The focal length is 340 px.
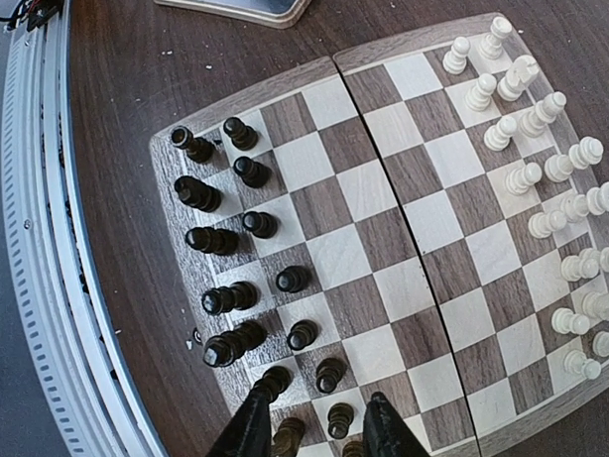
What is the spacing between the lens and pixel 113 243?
0.808 feet

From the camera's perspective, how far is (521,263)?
173mm

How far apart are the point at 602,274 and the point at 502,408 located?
4.38 inches

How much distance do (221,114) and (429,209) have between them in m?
0.147

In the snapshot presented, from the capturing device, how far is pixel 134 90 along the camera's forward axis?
0.857ft

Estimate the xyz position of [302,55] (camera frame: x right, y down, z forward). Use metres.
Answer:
(-0.002, -0.134, 0.237)

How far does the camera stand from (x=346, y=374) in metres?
0.183

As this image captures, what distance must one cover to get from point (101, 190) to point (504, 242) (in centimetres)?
30.7

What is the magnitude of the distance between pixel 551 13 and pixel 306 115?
0.261m

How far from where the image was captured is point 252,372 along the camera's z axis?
192mm

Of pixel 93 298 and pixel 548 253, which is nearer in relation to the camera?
pixel 548 253

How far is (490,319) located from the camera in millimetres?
172

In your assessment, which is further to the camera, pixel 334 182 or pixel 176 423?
pixel 176 423

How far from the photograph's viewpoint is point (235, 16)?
0.811ft

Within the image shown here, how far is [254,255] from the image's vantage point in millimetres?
200

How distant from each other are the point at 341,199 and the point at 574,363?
7.22 inches

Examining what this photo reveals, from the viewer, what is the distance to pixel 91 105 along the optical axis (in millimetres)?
270

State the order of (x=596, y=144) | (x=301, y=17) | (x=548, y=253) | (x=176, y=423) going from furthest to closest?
1. (x=301, y=17)
2. (x=176, y=423)
3. (x=548, y=253)
4. (x=596, y=144)

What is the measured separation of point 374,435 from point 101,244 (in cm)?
25.9

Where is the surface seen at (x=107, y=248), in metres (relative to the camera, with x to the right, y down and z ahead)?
(-0.163, 0.017, 0.247)

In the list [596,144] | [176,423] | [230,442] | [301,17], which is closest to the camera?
[230,442]

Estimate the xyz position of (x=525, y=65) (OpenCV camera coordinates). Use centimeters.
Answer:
(12.8, -9.4, 15.0)
